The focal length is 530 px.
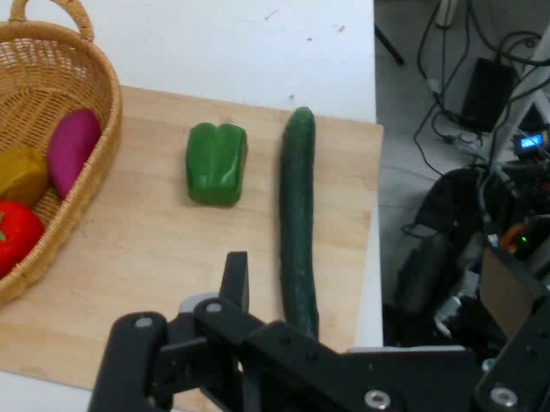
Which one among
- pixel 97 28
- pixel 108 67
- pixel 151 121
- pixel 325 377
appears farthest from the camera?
pixel 97 28

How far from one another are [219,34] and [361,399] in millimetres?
690

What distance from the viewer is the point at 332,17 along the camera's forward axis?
2.423 feet

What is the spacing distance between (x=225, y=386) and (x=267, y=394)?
23 mm

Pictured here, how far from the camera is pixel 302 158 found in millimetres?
588

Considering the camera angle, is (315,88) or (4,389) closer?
(4,389)

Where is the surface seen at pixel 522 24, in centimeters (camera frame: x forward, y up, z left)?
(156.9, 53.6, -72.7)

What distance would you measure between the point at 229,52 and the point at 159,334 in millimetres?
630

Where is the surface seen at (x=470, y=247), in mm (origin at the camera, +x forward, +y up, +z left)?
(970, -76, -356)

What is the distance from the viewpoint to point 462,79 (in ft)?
4.86

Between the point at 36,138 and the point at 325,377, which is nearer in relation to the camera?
the point at 325,377

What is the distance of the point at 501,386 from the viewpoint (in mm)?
97

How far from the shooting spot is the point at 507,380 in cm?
9.9

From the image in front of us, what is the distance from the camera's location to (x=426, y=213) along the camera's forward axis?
1111 mm

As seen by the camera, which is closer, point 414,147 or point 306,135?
point 306,135

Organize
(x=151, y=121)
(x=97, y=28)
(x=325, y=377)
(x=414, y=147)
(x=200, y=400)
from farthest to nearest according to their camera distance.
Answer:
(x=414, y=147) > (x=97, y=28) > (x=151, y=121) > (x=200, y=400) > (x=325, y=377)

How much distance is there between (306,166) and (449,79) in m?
1.04

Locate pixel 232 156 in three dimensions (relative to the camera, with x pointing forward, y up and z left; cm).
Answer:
(56.1, 5.3, 4.5)

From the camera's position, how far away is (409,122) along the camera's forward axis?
1.42 meters

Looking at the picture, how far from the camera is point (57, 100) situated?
661 millimetres

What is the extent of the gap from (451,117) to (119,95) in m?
1.05

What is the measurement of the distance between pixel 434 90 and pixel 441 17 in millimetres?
253

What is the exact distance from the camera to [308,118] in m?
0.61
